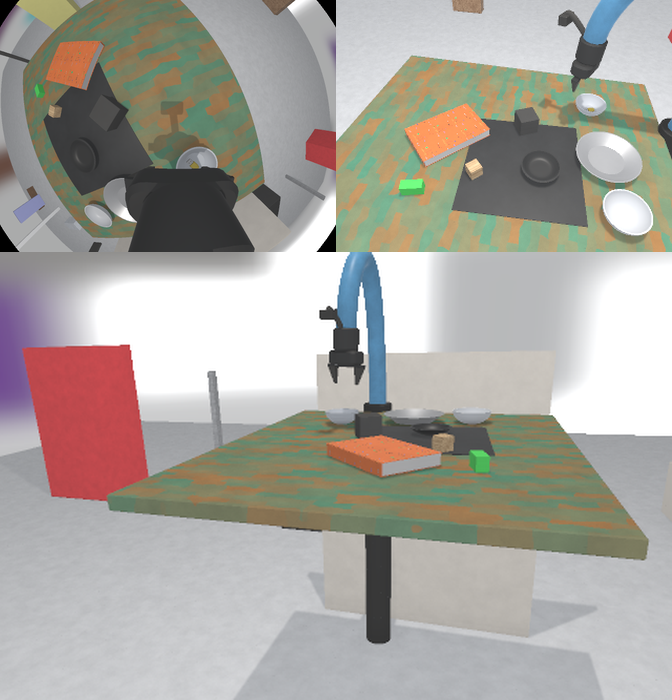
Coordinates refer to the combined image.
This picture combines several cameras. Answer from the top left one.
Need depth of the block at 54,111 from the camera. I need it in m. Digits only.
0.233

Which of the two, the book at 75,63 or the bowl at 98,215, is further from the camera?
bowl

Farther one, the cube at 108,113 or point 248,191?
point 248,191

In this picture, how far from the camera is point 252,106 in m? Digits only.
1.095

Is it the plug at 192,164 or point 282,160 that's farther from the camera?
point 282,160

